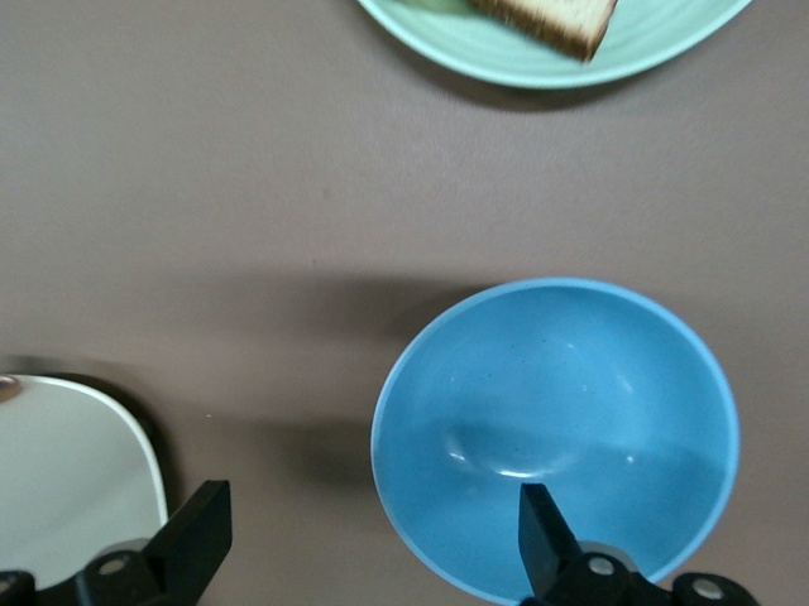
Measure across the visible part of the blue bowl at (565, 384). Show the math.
Real span ≈ 13.3 cm
Edges: (373, 464), (733, 408)
Span in pixels = √((733 − 373)² + (464 − 408)²) = 364 px
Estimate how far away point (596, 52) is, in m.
0.195
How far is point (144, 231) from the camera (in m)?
0.234
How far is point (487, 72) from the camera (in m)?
0.188
